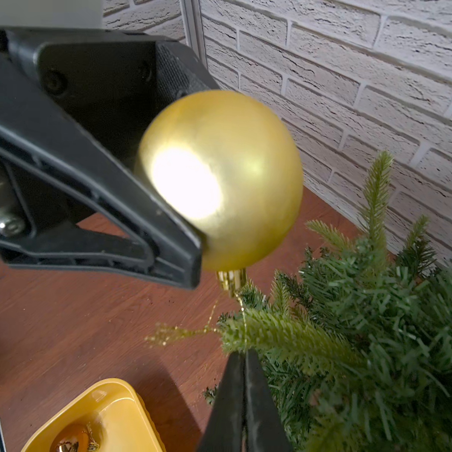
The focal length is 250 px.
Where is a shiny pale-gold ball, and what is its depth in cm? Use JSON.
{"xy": [218, 159], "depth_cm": 7.1}
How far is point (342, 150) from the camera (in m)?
0.523
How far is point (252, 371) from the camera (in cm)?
7.6
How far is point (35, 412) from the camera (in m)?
0.405
